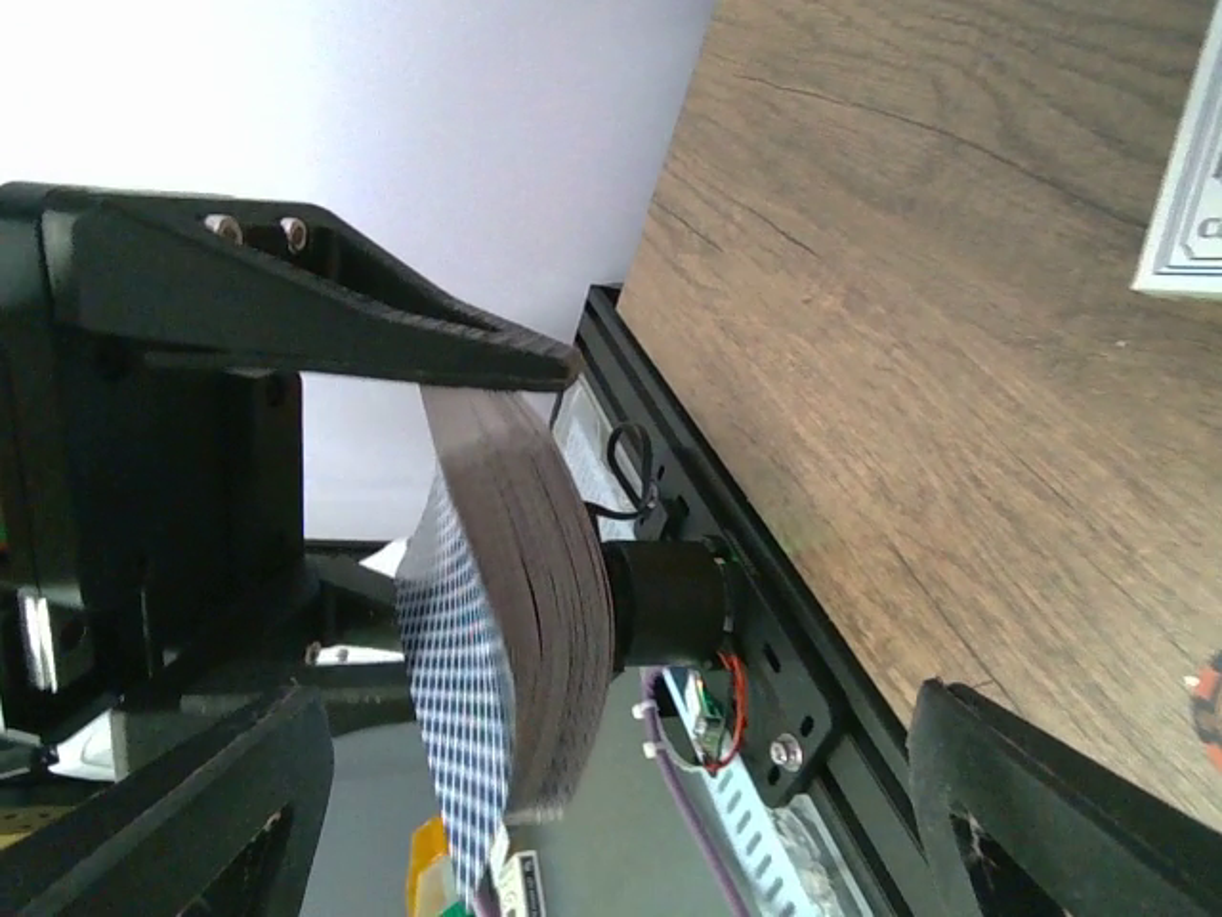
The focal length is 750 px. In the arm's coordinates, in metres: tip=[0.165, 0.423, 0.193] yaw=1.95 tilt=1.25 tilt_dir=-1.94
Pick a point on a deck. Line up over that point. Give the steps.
Deck: pixel (526, 612)
Spot straight below the gripper: right of the picture
Offset right in the picture ≈ -0.004 m
Offset up in the picture ≈ 0.014 m
Picture right, in the arm's axes = (cos(yaw), sin(yaw)) = (cos(1.95), sin(1.95)) = (-0.370, 0.929)
Picture up, in the arm's axes = (-sin(yaw), cos(yaw)) = (-0.929, -0.370)
Move = offset right · picture right + offset up · picture up = -0.004 · (-0.370, 0.929) + 0.014 · (-0.929, -0.370) = (-0.012, -0.009) m
New position = tip + move = (0.165, 0.423) + (-0.012, -0.009) = (0.153, 0.414) m
Length of the move = √((-0.012)² + (-0.009)²) = 0.015 m
Lined up before moving (within 0.02 m)? 0.015 < 0.02, so yes
